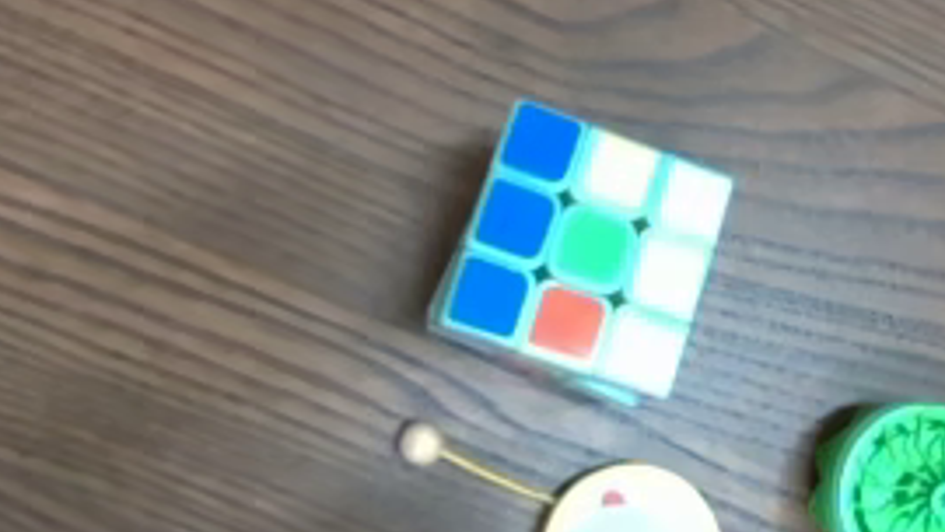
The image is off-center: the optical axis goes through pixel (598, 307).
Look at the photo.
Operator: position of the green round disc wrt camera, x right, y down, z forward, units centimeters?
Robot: [8.6, 4.6, 30.9]
